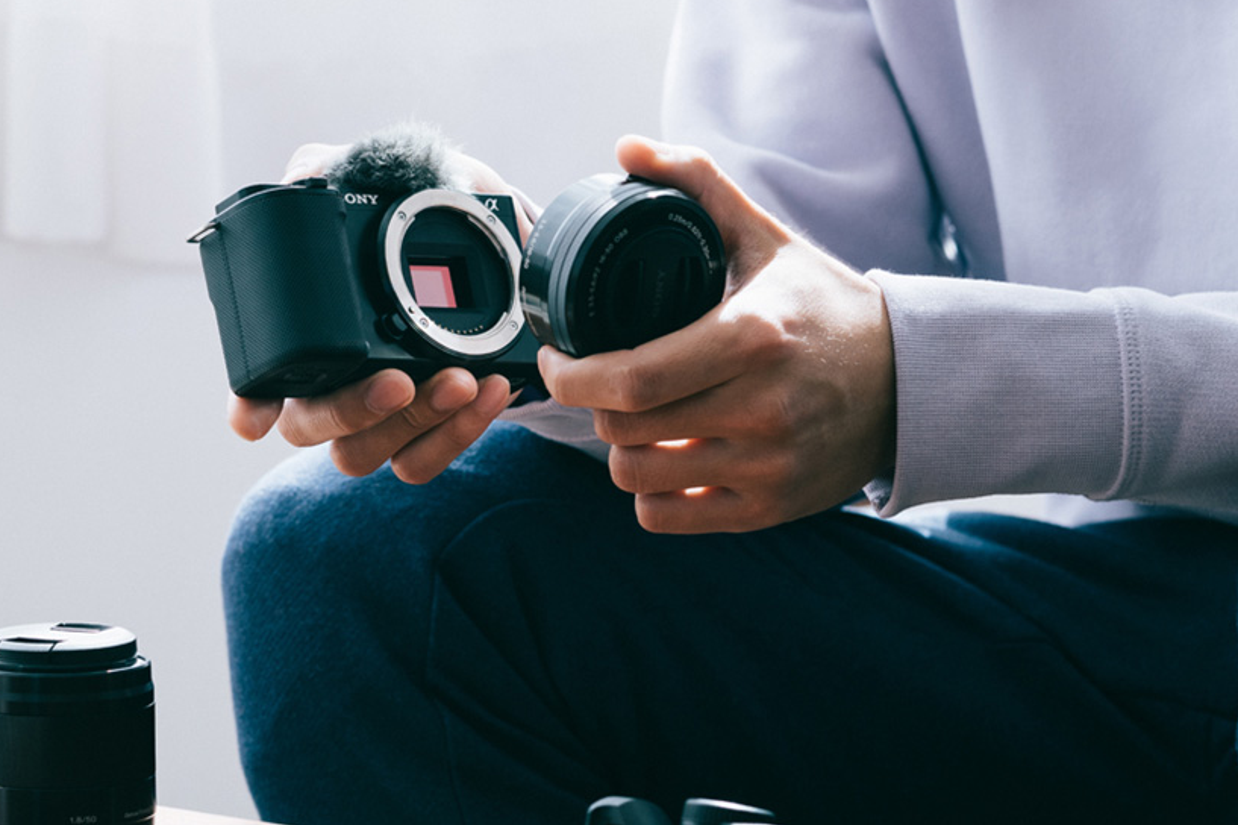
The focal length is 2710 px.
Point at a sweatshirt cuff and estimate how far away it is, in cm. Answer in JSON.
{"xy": [1002, 392], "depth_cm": 95.2}
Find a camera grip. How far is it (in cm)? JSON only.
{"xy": [287, 294], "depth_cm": 92.7}
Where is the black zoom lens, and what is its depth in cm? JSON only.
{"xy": [59, 757], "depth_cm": 85.8}
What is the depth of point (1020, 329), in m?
0.95
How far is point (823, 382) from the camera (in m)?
0.94
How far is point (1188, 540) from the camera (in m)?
1.08
